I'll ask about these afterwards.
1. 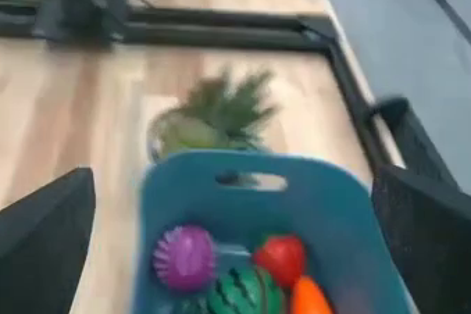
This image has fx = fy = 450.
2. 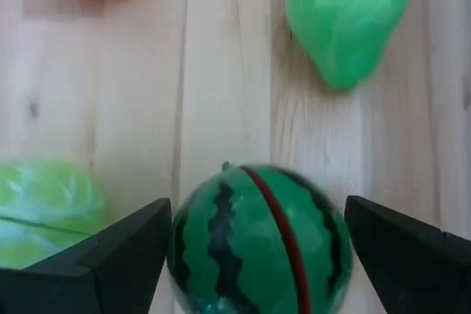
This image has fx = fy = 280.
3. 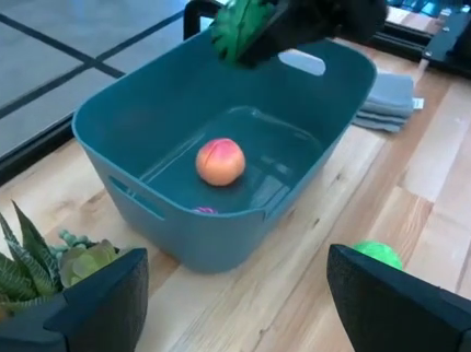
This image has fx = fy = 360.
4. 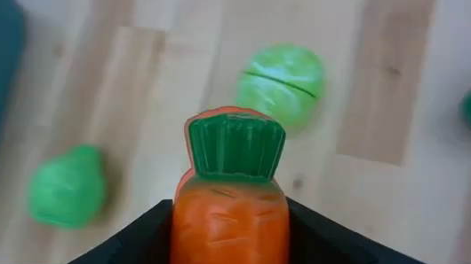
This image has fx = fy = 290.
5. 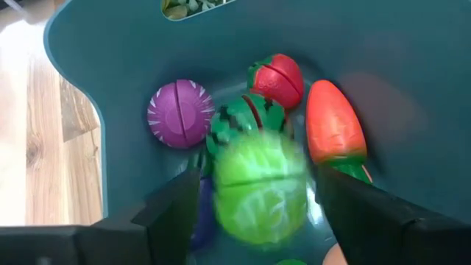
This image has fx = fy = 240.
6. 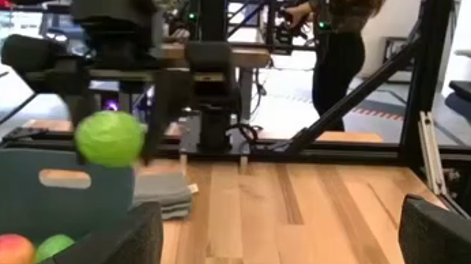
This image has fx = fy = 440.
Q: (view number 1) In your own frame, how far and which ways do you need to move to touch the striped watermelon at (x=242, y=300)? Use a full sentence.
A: To bring the fingertips to the striped watermelon at (x=242, y=300), the gripper must move 1 inch to the right, 8 inches down and 7 inches forward.
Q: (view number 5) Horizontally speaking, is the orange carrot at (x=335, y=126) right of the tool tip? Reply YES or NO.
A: YES
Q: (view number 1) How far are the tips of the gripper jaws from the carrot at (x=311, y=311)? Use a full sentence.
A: The distance separating the carrot at (x=311, y=311) from the fingertips is 12 inches.
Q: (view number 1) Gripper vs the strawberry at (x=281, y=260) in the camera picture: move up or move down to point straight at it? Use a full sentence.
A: In the camera picture, the vertical way to aim at the strawberry at (x=281, y=260) is down.
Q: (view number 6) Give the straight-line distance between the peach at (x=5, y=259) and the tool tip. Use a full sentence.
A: The peach at (x=5, y=259) is located 16 inches from the end effector's fingertips.
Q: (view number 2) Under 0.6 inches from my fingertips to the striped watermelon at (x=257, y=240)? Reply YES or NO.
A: NO
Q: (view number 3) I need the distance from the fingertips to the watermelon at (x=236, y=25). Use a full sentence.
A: The separation between the fingertips and the watermelon at (x=236, y=25) measures 10 inches.
